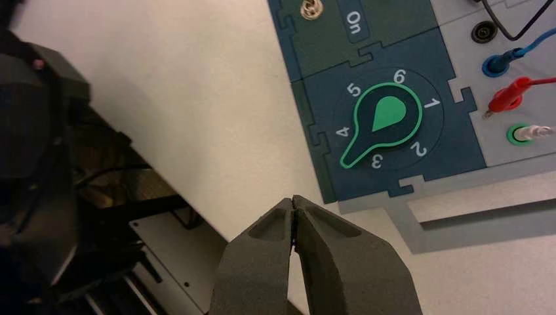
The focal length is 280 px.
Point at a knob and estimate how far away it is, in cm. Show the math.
Pixel: (386, 121)
Edges: (362, 94), (386, 146)
Size in the image = √((386 − 362)² + (146 − 94)²) = 57 px
Physical size ≈ 3.9 cm
Depth = focal length × physical size ÷ size in the image = 280 × 3.9 ÷ 57 = 19.2 cm
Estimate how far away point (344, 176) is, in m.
0.209
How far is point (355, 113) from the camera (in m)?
0.187
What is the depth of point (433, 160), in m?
0.191
